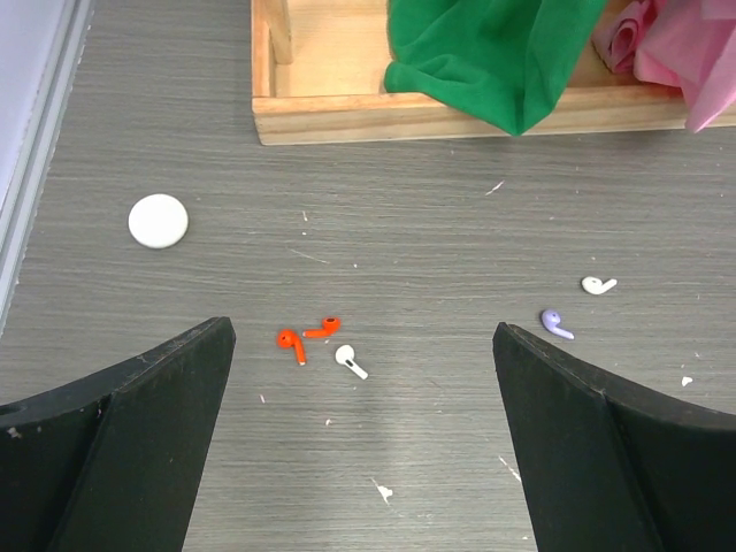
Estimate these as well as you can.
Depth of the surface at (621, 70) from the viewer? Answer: Approximately 0.473 metres.
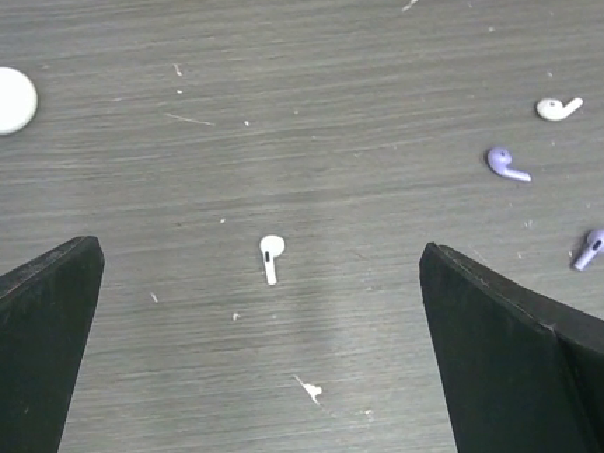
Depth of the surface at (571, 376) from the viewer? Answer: Approximately 0.081 metres.
